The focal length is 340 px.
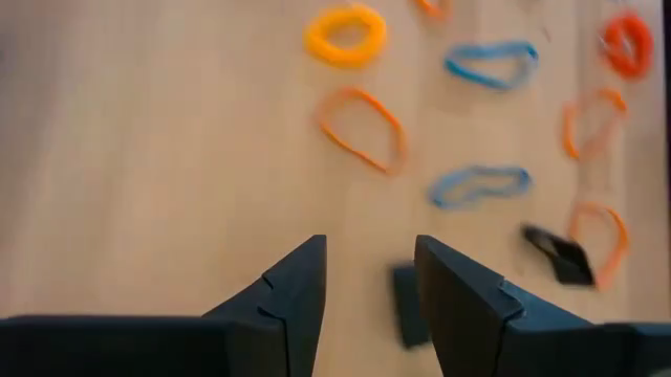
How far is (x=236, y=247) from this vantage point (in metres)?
0.217

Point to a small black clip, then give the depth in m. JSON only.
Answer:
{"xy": [408, 304], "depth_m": 0.220}

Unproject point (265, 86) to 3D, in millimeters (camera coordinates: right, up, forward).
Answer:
(-50, 73, 234)

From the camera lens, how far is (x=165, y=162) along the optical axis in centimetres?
21.5

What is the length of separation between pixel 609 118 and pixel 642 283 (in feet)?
0.453

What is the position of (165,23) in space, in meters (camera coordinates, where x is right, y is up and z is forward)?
(-0.117, 0.113, 0.226)

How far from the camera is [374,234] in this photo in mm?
235

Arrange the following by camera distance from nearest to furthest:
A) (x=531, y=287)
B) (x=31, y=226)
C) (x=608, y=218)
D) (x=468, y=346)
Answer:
(x=468, y=346) < (x=31, y=226) < (x=531, y=287) < (x=608, y=218)

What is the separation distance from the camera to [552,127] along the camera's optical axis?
27.4 cm

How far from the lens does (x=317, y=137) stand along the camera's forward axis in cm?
23.6

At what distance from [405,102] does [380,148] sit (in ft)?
0.136

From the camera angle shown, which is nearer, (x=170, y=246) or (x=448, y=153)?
(x=170, y=246)

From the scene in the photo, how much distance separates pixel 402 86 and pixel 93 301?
246mm

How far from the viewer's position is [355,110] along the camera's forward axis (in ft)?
0.800

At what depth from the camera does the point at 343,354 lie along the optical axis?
22.1cm

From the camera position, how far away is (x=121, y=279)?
0.664 feet

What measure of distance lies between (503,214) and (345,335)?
147 millimetres
